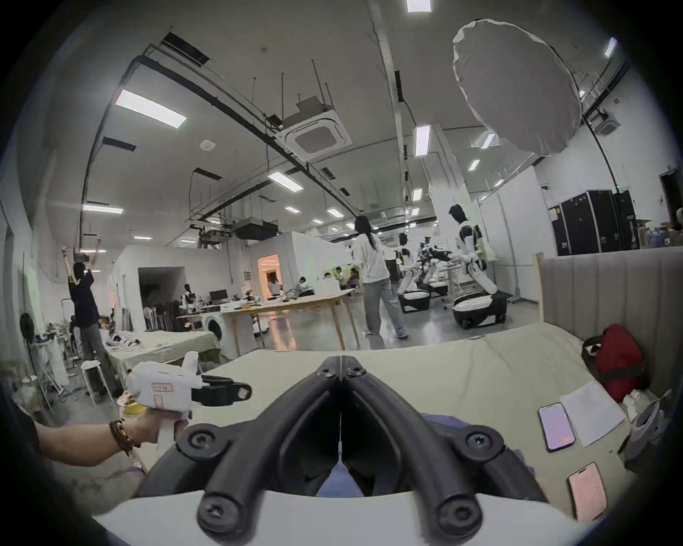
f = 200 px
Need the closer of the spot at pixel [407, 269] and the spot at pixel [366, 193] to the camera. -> spot at pixel [407, 269]
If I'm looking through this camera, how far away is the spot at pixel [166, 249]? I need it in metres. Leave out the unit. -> 5.29
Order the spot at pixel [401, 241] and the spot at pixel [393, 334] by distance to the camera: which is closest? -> spot at pixel [393, 334]
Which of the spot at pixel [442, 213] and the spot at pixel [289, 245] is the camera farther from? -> spot at pixel [289, 245]
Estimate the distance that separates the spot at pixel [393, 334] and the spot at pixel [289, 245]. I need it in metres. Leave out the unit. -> 5.77
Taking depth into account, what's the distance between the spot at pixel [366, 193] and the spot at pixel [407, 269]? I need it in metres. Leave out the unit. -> 6.82
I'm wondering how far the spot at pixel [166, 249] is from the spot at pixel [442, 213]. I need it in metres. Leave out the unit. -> 9.11
